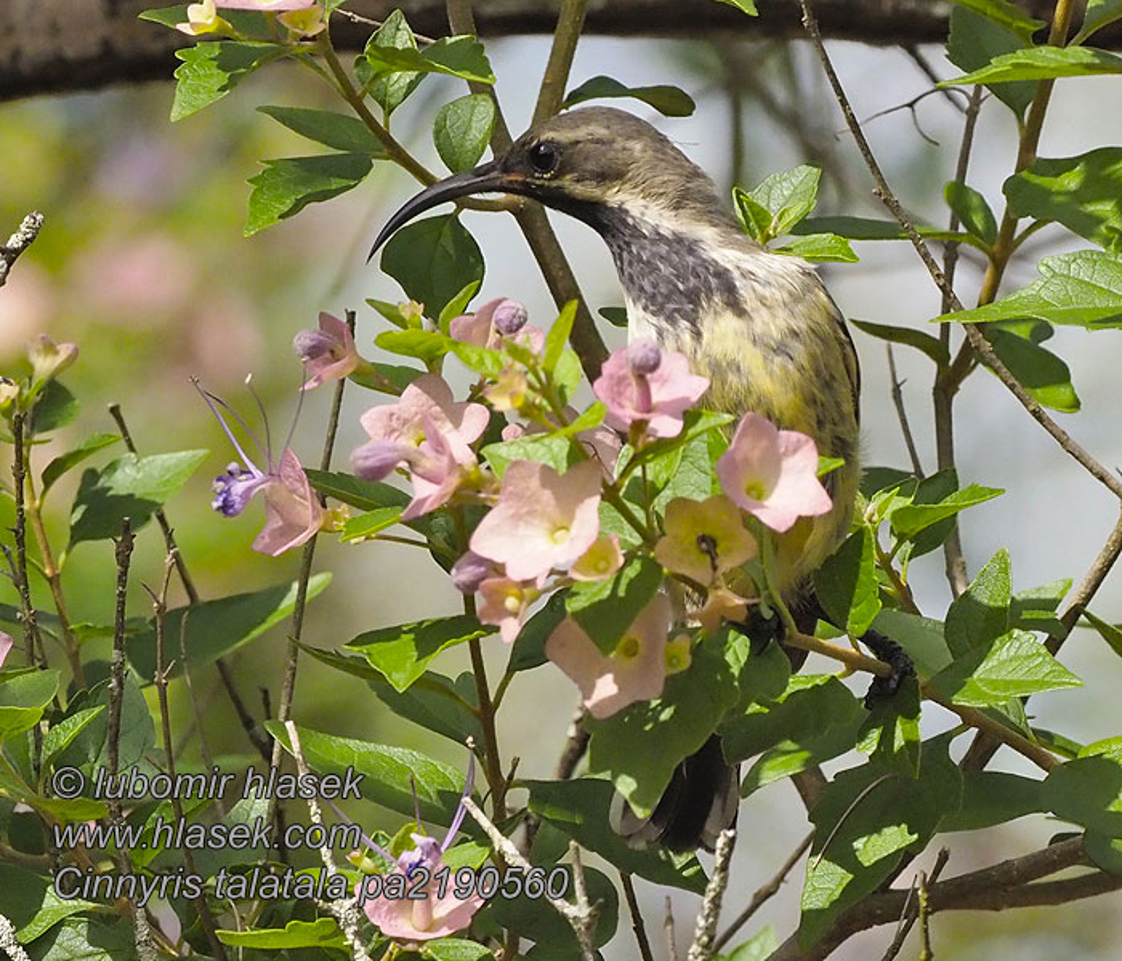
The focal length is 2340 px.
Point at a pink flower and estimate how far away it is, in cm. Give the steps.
Position in the image: (403, 881)
Opposite edges: (396, 940), (470, 758)
Size in the image = sqrt((470 - 396)**2 + (940 - 758)**2) = 196 px
Real size ~ 2.3 cm
Distance = focal length * real size / size in the image = 2340 * 2.3 / 196 = 27.5 cm
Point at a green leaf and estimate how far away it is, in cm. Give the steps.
Position in the image: (871, 832)
Opposite edges: (799, 942), (946, 740)
Size in the image = sqrt((946 - 799)**2 + (942 - 740)**2) = 250 px
Real size ~ 3.1 cm
Distance = focal length * real size / size in the image = 2340 * 3.1 / 250 = 29.0 cm
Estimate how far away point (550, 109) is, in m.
0.372
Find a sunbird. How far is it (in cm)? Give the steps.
Position in the image: (723, 345)
Opposite edges: (627, 114), (730, 819)
Size in the image = sqrt((730 - 627)**2 + (819 - 114)**2) = 712 px
Real size ~ 10.6 cm
Distance = focal length * real size / size in the image = 2340 * 10.6 / 712 = 34.8 cm
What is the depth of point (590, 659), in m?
0.252
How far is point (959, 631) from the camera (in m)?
0.285
